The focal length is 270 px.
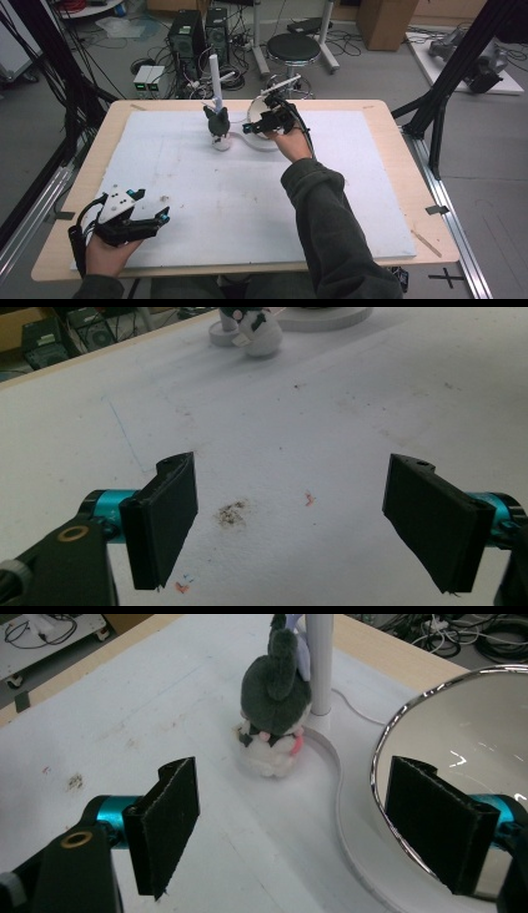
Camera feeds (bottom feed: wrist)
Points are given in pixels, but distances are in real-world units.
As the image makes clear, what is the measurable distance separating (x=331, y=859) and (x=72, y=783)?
28.6 cm

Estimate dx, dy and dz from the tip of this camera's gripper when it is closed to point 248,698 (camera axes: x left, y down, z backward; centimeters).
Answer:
(2.0, -5.4, -8.4)

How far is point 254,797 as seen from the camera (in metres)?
0.25

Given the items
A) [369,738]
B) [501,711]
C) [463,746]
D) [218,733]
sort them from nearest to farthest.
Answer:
1. [501,711]
2. [463,746]
3. [369,738]
4. [218,733]

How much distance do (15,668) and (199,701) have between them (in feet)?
5.74

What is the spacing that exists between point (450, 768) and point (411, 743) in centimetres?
4.4

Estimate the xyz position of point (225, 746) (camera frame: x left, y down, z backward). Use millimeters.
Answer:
(41, -17, -285)

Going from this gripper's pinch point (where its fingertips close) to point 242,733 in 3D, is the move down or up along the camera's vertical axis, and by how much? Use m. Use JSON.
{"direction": "up", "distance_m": 0.033}

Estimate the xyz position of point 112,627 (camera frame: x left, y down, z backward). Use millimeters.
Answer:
(882, -795, -1570)

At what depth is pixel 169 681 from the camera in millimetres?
357

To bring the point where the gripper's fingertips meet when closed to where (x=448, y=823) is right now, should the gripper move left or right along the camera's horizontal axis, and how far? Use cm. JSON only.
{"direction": "right", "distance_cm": 4.2}

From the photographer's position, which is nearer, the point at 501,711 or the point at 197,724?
the point at 501,711

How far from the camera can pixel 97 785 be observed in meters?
0.29

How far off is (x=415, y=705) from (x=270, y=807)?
0.449 feet

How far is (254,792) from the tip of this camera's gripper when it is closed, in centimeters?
14.1

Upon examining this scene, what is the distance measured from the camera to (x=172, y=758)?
29.1cm

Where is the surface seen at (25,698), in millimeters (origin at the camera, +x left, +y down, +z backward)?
(379, -104, -428)

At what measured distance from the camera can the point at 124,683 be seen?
1.230ft

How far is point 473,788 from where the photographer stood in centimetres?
20.0

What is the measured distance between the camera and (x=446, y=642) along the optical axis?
1.11m

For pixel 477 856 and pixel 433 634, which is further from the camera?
pixel 433 634

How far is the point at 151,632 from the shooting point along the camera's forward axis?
0.45m

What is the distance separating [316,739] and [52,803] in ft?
0.95

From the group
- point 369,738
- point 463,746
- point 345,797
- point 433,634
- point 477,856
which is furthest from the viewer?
point 433,634

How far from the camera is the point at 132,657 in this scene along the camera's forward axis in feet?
1.32

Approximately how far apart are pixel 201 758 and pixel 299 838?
0.430 feet
